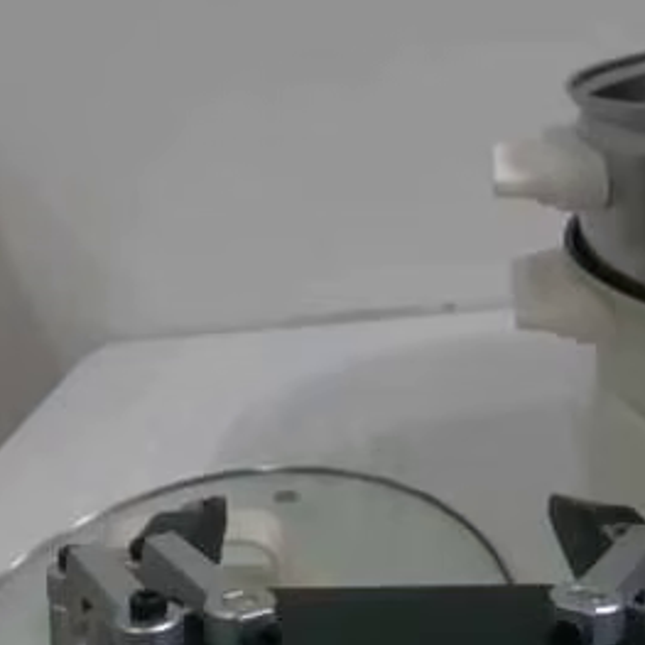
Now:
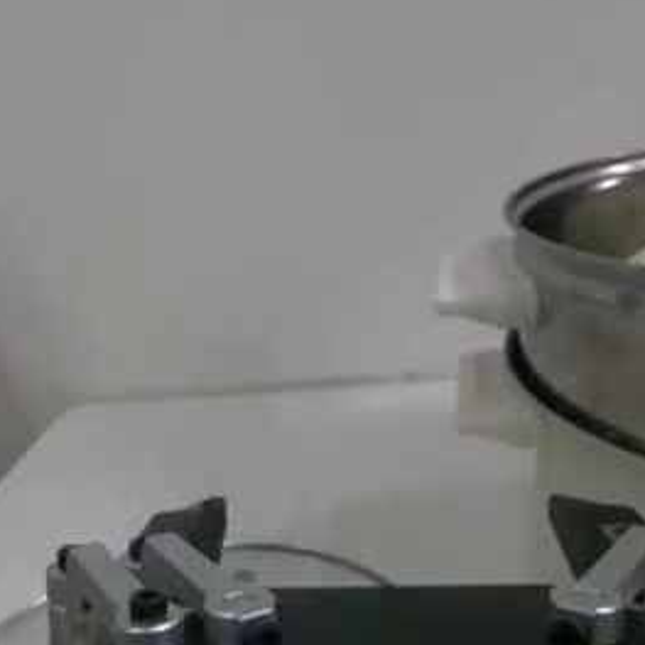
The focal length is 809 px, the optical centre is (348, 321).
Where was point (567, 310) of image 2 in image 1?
[641, 179]
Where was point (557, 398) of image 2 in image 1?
[630, 281]
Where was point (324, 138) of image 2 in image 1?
[357, 55]
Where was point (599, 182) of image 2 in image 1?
out of view
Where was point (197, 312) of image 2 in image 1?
[227, 243]
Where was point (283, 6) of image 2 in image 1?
out of view
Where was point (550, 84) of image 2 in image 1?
out of view
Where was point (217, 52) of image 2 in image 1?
out of view
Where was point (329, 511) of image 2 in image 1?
[370, 435]
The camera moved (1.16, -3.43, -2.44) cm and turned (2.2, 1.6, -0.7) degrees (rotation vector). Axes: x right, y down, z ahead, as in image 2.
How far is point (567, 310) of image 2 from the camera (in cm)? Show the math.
In image 1: (641, 179)
Lens distortion: small
With the camera's turn undone = (641, 179) rotated by (-2.2, -1.6, 0.7) degrees = (616, 215)
Disparity in y = 215 - 310 = -95 px
Pixels from centre = 215 - 321 = -106 px
Depth = (focal length × move down - pixels from centre × move ahead) / disparity = (809 × (-3.43) - (-106) × (-2.44)) / (-95) = (-2774.87 - 258.64) / (-95) = -3033.51 / (-95) = 31.9 cm
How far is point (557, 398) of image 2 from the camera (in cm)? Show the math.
In image 1: (630, 281)
Lens distortion: small
With the camera's turn undone = (630, 281) rotated by (-2.2, -1.6, 0.7) degrees = (605, 316)
Disparity in y = 316 - 398 = -82 px
Pixels from centre = 316 - 321 = -5 px
Depth = (focal length × move down - pixels from centre × move ahead) / disparity = (809 × (-3.43) - (-5) × (-2.44)) / (-82) = (-2774.87 - 12.2) / (-82) = -2787.07 / (-82) = 34.0 cm
